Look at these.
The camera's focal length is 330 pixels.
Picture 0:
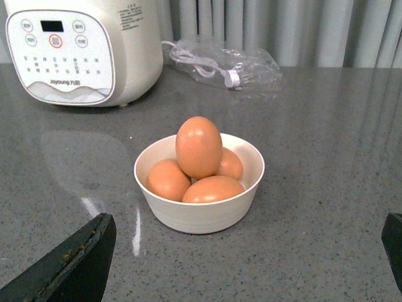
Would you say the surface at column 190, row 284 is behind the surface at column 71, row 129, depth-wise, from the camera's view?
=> No.
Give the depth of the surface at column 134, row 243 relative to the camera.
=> ~0.284 m.
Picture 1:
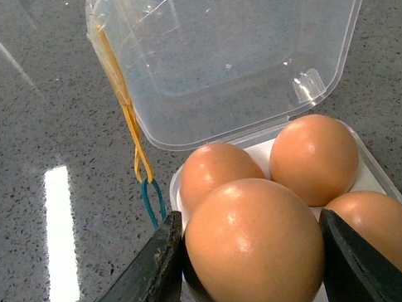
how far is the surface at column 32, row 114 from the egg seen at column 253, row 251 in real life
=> ~0.264 m.
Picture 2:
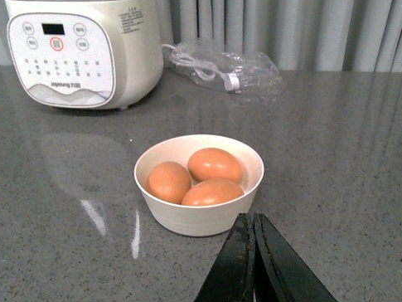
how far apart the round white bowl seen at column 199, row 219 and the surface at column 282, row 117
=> ~0.292 m.
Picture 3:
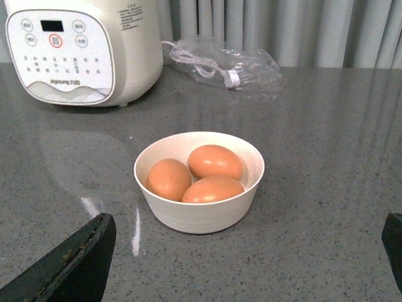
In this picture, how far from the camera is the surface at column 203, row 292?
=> ~0.239 m.
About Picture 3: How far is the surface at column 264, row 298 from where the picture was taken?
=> ~0.233 m.
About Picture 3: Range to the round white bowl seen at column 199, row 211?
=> ~0.261 m.
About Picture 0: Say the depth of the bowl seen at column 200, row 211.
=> ~0.263 m.
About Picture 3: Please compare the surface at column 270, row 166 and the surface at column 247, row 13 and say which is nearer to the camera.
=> The surface at column 270, row 166.
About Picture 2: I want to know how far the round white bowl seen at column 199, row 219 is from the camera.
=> ~0.268 m.
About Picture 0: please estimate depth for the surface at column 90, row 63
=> ~0.456 m.
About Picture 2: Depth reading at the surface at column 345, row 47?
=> ~0.691 m.
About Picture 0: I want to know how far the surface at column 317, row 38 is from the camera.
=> ~0.697 m.
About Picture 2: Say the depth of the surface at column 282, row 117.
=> ~0.507 m.
